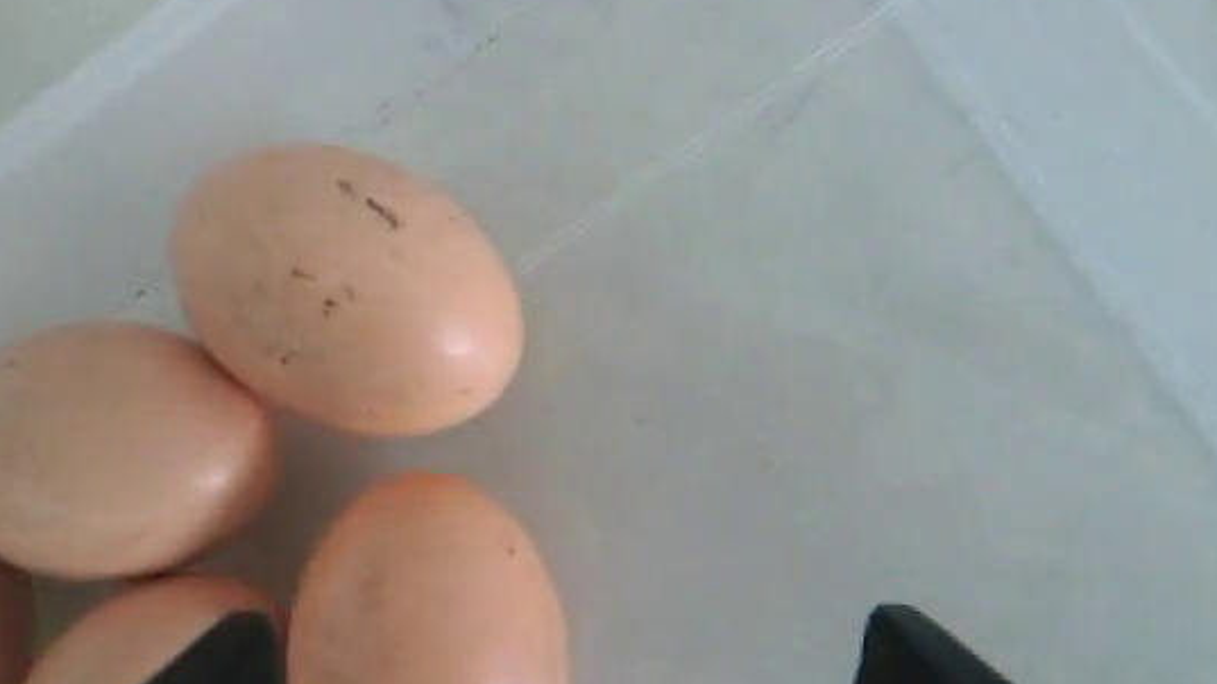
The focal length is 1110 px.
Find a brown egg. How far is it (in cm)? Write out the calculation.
Location: (341, 284)
Edges: (185, 209), (513, 373)
Span in the image = sqrt((513 - 185)**2 + (373 - 209)**2) = 367 px
Physical span ~ 5.4 cm
Distance = focal length * physical span / span in the image = 1110 * 5.4 / 367 = 16.3 cm
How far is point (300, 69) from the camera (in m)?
0.211
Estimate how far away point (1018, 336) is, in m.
0.186
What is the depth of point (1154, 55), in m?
0.185
